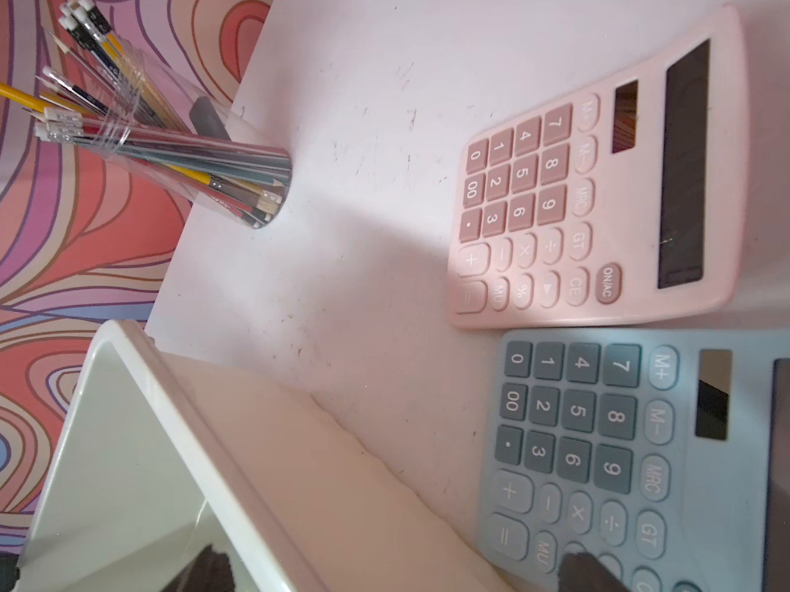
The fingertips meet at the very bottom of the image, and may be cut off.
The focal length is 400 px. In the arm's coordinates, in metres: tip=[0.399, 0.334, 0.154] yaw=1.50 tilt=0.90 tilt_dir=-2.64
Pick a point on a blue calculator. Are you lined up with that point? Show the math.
Blue calculator: at (713, 475)
Going straight down, the gripper lands at: (546, 518)
Offset right in the image ≈ 0.068 m
Offset up in the image ≈ 0.020 m
Image right, in the arm's axes = (cos(yaw), sin(yaw)) = (cos(1.50), sin(1.50)) = (0.071, 0.997)
Image up, in the arm's axes = (-sin(yaw), cos(yaw)) = (-0.997, 0.071)
Move = offset right * image right + offset up * image up = 0.068 * (0.071, 0.997) + 0.020 * (-0.997, 0.071) = (-0.015, 0.069) m
Target = tip + move = (0.399, 0.334) + (-0.015, 0.069) = (0.384, 0.403) m
Distance to move = sqrt((-0.015)^2 + 0.069^2) = 0.071 m
Lined up (within 0.02 m)? 0.071 >= 0.02, so no
